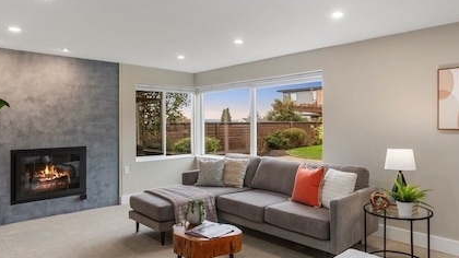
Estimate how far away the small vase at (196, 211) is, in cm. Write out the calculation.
Edges: (195, 199), (195, 225)
Real span ≈ 23.8 cm
Apparent span = 225 − 199 = 26 px
Focal length ≈ 330 px
Distance = focal length × real span / apparent span = 330 × 23.8 / 26 = 302.1 cm
